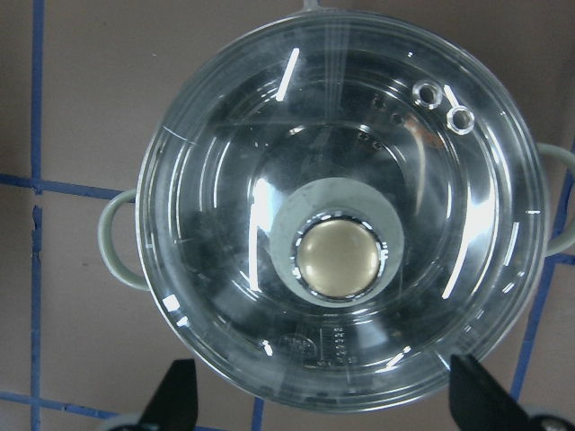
Input: need width of the knob
Output: Around 0.038 m
Input: What is the depth value of the knob?
Output: Around 0.191 m
